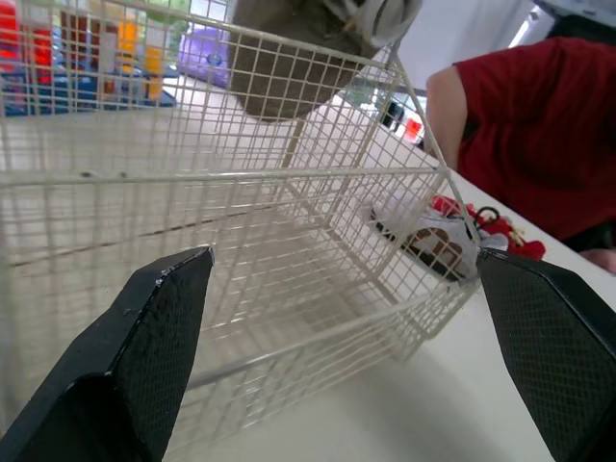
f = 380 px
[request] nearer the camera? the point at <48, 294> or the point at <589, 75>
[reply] the point at <48, 294>
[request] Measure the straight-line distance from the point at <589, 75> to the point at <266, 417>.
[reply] 0.874m
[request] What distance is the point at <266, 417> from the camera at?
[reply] 0.214m
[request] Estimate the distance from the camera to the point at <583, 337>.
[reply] 0.063m
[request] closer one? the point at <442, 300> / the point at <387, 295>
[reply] the point at <442, 300>
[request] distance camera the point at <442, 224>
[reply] 0.404m
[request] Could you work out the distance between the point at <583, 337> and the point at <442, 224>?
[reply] 0.355m
